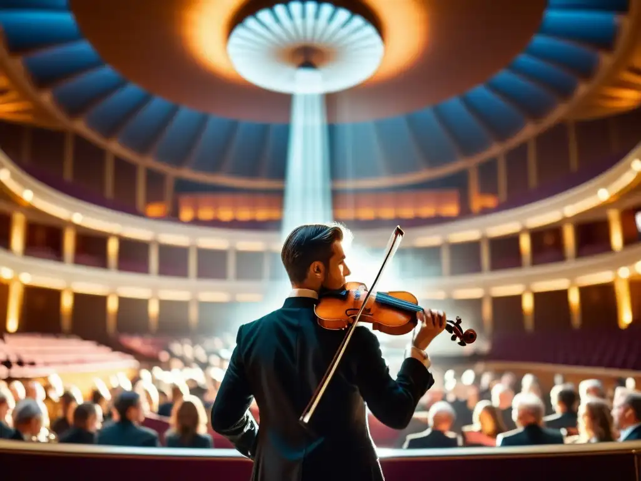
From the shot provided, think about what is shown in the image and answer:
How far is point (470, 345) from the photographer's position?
62.1 feet

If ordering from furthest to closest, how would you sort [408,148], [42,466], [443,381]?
1. [408,148]
2. [443,381]
3. [42,466]

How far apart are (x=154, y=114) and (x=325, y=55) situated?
37.1 feet

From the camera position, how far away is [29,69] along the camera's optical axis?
17078mm

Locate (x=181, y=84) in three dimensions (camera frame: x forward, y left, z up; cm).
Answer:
(1528, 373, 419)

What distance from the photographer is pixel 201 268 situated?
26734mm

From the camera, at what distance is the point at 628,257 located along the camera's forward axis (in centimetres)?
1575

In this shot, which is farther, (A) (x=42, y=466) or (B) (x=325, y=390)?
(A) (x=42, y=466)

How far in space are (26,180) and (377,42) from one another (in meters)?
10.7

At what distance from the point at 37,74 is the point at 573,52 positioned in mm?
16353

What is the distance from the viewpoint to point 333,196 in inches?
1080

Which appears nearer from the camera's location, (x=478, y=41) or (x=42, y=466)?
(x=42, y=466)

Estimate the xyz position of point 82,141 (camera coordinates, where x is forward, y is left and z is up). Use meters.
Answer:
(23.42, 9.76, 4.05)

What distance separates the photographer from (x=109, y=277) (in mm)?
20625

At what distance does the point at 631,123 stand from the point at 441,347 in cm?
1013

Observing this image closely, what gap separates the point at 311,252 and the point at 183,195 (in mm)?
26205

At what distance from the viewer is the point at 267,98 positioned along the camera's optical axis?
16.7 meters

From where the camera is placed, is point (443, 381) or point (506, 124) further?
point (506, 124)

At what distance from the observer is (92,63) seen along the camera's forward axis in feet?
59.6

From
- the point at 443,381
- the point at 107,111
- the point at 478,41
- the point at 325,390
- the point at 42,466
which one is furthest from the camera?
the point at 107,111

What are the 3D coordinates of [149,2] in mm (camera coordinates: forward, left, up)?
(11914, 3565, 4978)

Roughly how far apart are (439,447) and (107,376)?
1321cm

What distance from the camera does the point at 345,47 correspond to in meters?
13.8
